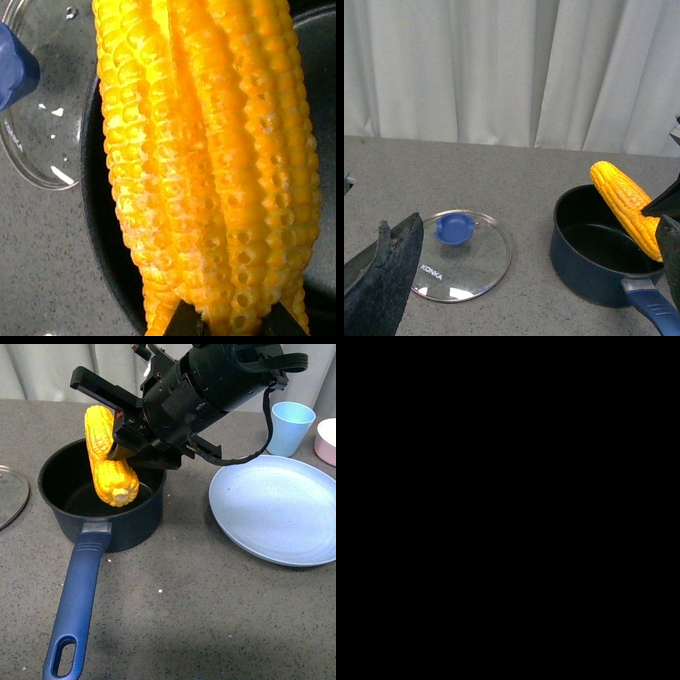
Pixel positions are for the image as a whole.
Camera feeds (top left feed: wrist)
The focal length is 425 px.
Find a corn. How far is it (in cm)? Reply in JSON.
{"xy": [202, 153], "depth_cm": 8.4}
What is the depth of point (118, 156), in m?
0.093
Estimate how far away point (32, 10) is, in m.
0.333
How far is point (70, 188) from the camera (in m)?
0.322
